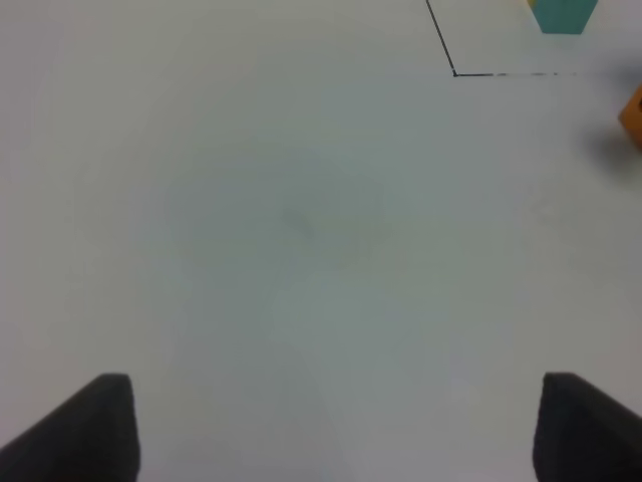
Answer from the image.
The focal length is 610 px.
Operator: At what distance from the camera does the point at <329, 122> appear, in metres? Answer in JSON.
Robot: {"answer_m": 0.492}
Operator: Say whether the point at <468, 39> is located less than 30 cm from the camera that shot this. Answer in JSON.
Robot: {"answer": false}
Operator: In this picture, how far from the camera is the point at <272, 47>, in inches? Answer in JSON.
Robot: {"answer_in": 21.2}
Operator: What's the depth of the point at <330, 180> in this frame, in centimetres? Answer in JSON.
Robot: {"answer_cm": 45.7}
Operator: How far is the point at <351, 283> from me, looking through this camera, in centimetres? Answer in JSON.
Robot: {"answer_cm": 40.6}
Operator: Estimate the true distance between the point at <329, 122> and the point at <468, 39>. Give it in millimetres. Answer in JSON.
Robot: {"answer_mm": 177}
